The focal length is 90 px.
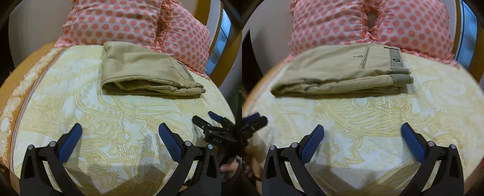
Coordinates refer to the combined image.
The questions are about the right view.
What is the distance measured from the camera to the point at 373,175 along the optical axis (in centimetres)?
8.0

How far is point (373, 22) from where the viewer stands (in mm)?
349

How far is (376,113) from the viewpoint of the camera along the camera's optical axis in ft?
0.451

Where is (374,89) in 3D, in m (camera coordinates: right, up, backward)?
(0.022, 0.016, -0.164)

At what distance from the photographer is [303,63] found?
0.234 metres

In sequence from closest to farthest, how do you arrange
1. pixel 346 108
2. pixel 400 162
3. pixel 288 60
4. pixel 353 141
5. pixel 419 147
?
1. pixel 419 147
2. pixel 400 162
3. pixel 353 141
4. pixel 346 108
5. pixel 288 60

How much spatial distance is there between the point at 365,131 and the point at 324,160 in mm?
69

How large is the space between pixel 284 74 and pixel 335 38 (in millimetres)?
249

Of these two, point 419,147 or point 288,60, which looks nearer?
point 419,147

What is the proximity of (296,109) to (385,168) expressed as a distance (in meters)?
0.178

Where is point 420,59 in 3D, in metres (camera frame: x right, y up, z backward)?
(0.214, 0.146, -0.272)

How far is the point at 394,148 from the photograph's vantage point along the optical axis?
10.0 centimetres

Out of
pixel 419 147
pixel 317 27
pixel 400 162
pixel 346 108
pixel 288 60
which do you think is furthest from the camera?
pixel 288 60

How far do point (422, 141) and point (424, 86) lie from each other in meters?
0.144

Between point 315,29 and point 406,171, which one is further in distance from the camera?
point 315,29

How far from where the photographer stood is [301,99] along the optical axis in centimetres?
16.6

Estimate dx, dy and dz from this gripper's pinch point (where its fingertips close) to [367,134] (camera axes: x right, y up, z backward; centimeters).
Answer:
(0.6, -1.0, 1.2)

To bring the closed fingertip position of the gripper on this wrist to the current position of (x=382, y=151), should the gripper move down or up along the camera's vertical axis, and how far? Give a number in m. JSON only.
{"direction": "down", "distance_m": 0.029}

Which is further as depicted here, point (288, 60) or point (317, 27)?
point (288, 60)

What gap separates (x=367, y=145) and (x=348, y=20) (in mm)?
437

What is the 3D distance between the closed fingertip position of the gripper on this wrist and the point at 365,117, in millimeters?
10

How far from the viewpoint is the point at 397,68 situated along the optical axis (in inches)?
6.02

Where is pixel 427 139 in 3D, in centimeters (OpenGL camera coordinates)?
(8.8, -5.7, -9.5)

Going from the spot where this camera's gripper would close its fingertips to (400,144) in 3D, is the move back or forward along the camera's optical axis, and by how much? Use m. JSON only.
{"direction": "back", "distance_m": 0.027}

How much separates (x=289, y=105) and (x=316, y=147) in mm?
131

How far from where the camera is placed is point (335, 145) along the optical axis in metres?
0.108

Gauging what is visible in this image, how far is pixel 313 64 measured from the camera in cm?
21.6
